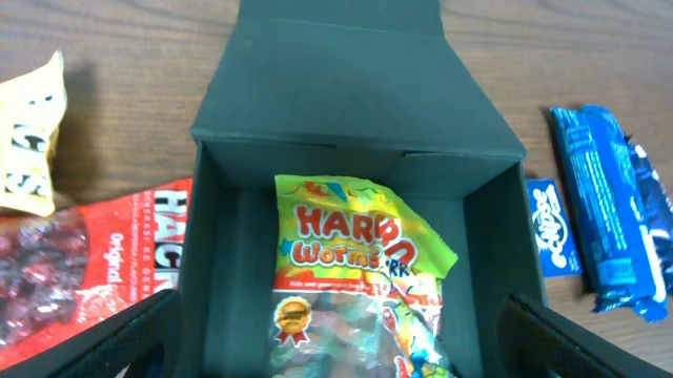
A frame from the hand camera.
Q1. Which way must the yellow packet at (34, 100) move to be centred horizontally in the photo, right or left?
A1. right

Q2. In the photo, is the small blue packet at (615, 239) further right or further left than the yellow packet at (34, 100)?
A2. right

Q3. Consider the small blue packet at (615, 239). Is the Haribo packet at (365, 261) to its right or its left in the image?
A3. left

